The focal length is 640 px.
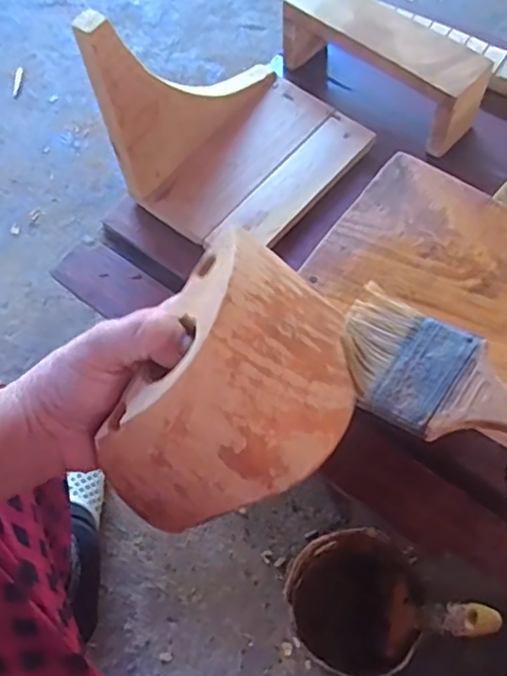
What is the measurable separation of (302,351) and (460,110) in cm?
42.3

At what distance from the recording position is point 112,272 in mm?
615

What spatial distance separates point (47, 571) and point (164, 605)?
295 millimetres

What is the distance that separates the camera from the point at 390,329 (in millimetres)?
336

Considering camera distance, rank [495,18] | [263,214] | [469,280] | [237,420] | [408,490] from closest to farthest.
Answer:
[237,420]
[469,280]
[408,490]
[263,214]
[495,18]

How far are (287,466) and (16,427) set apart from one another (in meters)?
0.130

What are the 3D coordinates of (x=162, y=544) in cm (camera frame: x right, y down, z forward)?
(-9.5, 21.6, 66.6)

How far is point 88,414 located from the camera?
301 millimetres

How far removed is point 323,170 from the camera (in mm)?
630

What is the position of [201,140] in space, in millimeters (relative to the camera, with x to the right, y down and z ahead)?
(-51, -195, 643)

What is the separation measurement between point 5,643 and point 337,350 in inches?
9.09

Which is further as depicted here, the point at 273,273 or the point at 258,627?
the point at 258,627

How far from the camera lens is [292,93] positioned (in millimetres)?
684

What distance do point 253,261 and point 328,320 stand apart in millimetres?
59

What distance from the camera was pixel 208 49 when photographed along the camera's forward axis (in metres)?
1.023

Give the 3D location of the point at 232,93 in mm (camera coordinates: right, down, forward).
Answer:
(-21, -245, 656)

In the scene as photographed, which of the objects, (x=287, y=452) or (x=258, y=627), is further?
(x=258, y=627)

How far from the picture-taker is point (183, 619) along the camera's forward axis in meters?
0.630

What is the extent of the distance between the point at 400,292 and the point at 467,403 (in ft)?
0.488

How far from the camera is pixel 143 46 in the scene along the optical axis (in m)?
1.038

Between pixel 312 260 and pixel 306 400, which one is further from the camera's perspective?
pixel 312 260

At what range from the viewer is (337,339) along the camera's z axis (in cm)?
33.1

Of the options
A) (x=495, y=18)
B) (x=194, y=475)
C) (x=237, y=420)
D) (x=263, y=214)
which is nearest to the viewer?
(x=237, y=420)
